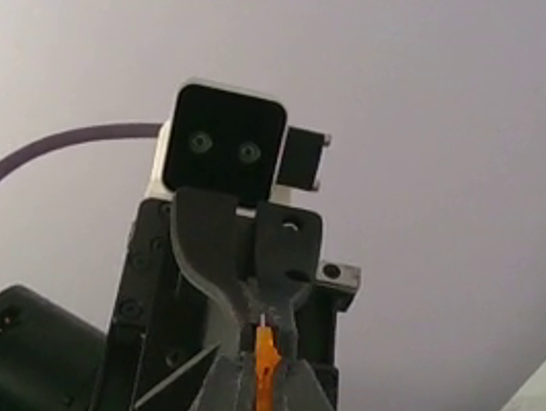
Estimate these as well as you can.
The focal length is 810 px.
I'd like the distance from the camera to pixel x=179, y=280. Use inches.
9.9 in
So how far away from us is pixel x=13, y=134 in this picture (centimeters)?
72.5 cm
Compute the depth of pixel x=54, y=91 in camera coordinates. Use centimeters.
71.7 cm
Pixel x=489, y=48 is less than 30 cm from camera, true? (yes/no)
No
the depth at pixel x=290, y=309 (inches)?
8.0 in
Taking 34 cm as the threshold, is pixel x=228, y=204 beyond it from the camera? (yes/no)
No
